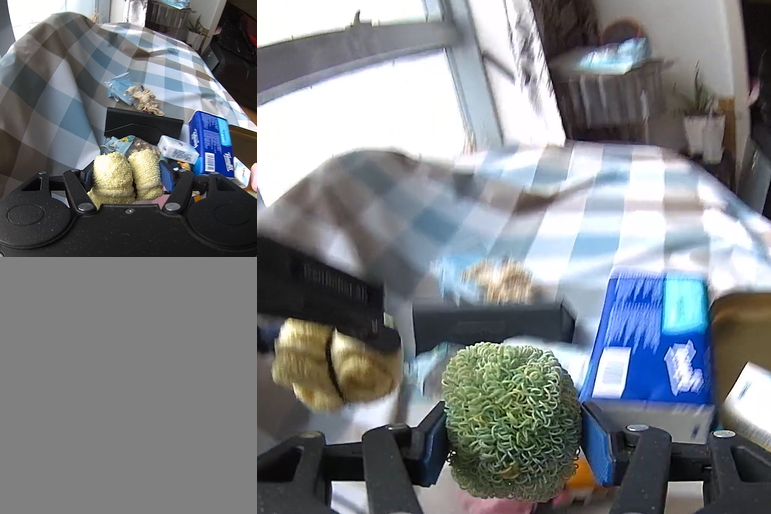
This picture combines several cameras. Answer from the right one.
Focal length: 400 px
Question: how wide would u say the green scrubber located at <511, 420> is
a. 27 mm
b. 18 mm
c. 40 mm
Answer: c

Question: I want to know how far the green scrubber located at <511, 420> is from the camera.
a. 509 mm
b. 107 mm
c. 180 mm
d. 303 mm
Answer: b

